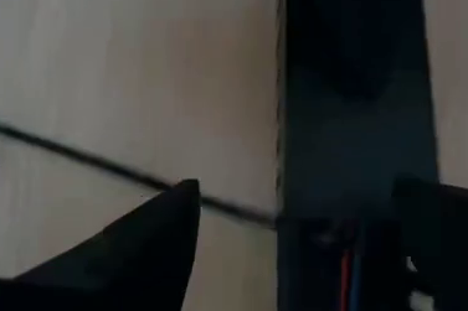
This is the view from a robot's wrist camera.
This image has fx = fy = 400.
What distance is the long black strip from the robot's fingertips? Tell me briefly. 0.118 meters in a straight line.
